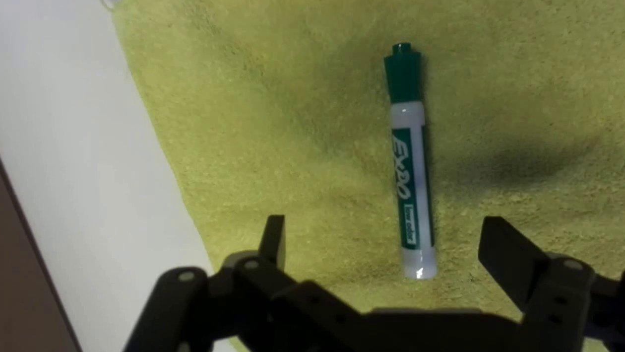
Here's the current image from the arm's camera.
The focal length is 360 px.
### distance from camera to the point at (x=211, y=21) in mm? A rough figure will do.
Close to 211 millimeters.

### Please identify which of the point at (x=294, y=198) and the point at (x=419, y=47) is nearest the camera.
The point at (x=419, y=47) is nearer the lens.

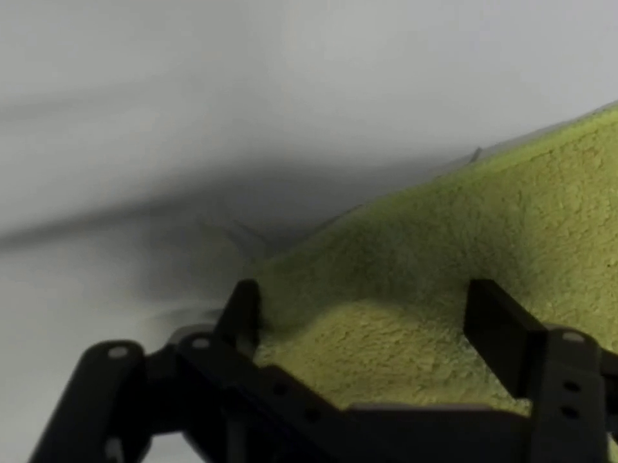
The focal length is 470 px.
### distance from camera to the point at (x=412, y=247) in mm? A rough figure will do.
Close to 160 millimeters.

